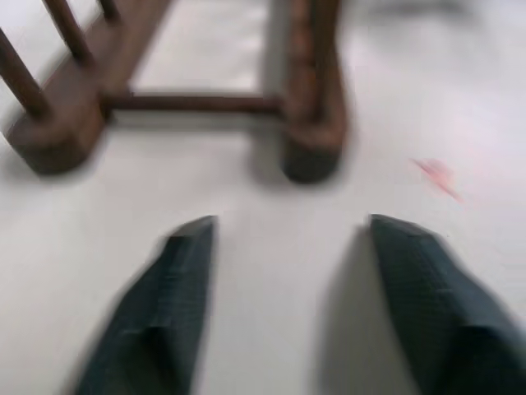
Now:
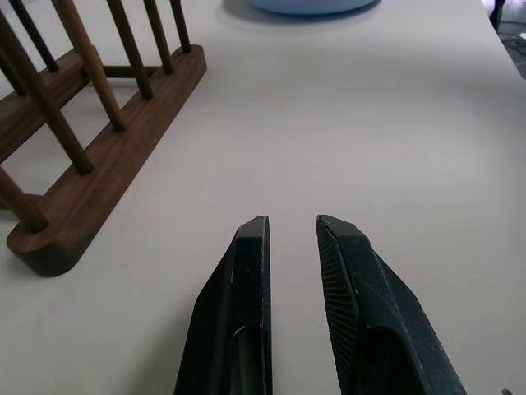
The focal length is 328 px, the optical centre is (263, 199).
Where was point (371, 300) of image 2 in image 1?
on the gripper
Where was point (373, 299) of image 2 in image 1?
on the gripper
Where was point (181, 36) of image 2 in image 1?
out of view
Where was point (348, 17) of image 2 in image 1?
out of view
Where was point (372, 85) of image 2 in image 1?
out of view
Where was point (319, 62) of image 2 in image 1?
out of view
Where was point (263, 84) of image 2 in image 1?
out of view
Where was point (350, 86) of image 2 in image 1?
out of view
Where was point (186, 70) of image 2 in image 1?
out of view
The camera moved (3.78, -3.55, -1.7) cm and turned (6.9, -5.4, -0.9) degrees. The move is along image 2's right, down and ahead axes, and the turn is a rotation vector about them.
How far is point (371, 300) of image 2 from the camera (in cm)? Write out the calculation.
Match in image 1: it moves with the camera, so can't triangulate
Estimated depth ≈ 6.3 cm
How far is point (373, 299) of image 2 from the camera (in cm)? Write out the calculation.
Match in image 1: it moves with the camera, so can't triangulate
Estimated depth ≈ 6.3 cm
